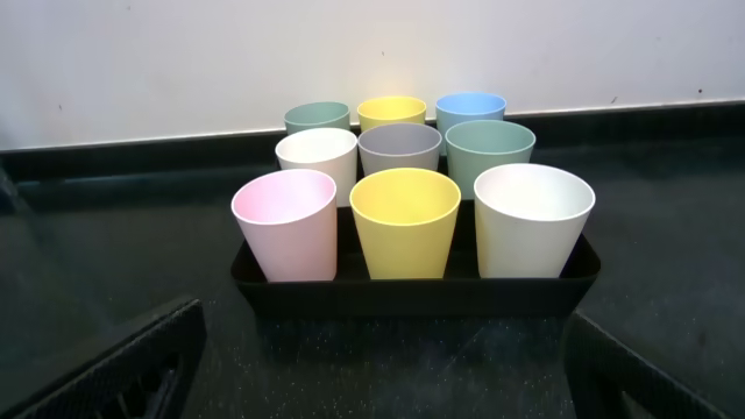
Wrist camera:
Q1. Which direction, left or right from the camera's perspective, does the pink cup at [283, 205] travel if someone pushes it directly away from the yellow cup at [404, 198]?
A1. Left

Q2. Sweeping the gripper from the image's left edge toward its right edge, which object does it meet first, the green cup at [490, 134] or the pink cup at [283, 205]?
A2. The pink cup

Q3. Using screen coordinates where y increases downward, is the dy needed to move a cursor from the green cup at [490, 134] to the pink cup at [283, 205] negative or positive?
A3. Positive

